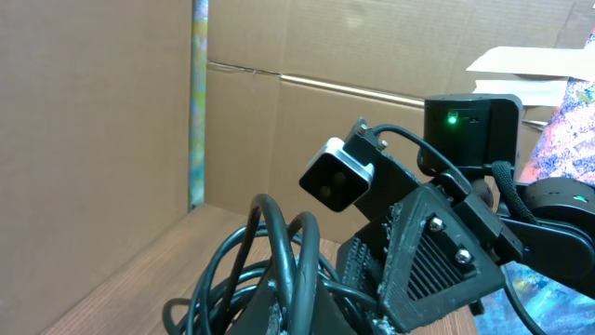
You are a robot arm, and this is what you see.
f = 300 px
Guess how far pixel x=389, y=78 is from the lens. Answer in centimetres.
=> 68.9
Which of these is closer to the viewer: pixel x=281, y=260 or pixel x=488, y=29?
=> pixel x=281, y=260
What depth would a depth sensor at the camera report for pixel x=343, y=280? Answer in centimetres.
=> 17.8
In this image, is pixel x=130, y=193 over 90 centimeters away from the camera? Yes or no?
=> No.
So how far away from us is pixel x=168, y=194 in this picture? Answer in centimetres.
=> 80.9
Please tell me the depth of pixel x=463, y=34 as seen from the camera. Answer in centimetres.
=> 61.9
